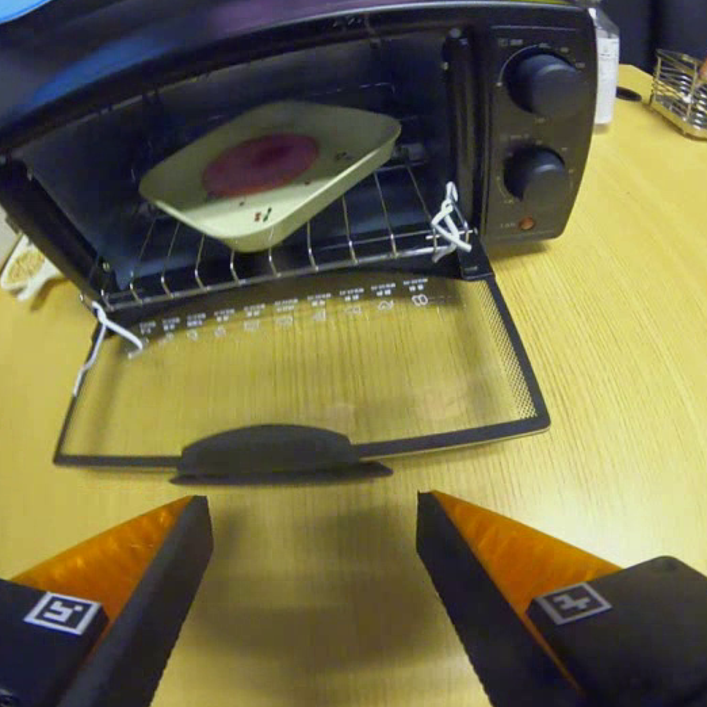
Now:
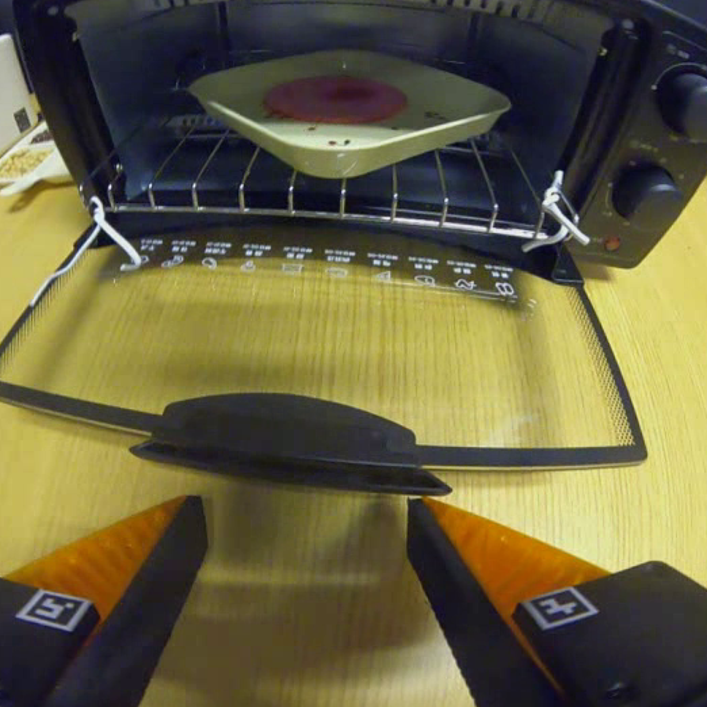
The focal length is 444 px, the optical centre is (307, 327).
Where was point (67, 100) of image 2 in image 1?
[43, 226]
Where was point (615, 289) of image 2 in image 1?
[551, 257]
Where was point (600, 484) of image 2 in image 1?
[551, 443]
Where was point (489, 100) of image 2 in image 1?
[385, 128]
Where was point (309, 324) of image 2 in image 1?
[282, 360]
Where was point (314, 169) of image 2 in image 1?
[246, 247]
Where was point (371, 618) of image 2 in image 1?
[370, 580]
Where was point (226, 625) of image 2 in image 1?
[265, 599]
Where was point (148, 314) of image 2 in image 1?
[161, 379]
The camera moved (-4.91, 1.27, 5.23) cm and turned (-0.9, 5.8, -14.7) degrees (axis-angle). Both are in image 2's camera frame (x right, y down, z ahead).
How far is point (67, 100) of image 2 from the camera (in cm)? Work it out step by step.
Same point in image 1: (43, 226)
Lens distortion: too large to triangulate
Depth by eye ≈ 16.6 cm
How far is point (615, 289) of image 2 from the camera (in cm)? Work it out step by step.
Same point in image 1: (551, 257)
Lens distortion: too large to triangulate
Depth by eye ≈ 24.0 cm
